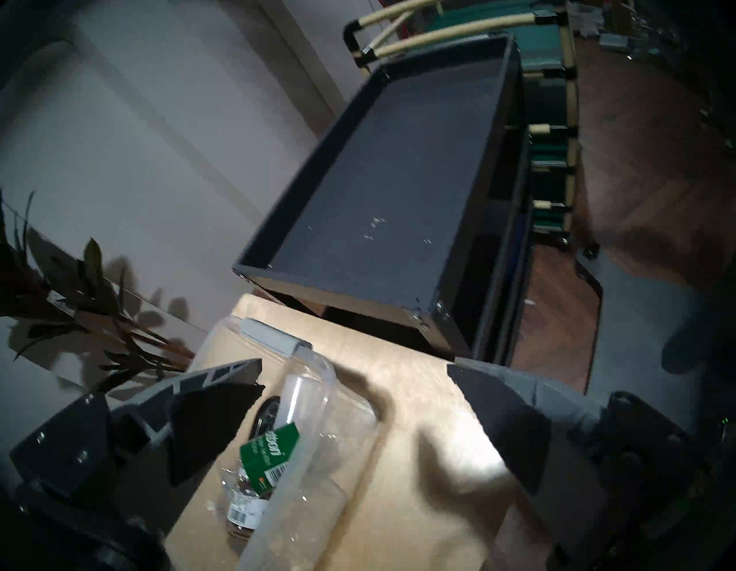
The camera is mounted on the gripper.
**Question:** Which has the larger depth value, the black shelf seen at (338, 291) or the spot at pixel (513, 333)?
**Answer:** spot at pixel (513, 333)

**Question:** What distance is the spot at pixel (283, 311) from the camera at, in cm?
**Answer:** 53.8

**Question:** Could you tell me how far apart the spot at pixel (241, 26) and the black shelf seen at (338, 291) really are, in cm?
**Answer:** 255.4

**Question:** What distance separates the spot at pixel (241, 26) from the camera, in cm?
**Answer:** 171.7

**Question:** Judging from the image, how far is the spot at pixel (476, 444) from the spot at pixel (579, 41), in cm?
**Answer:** 314.6

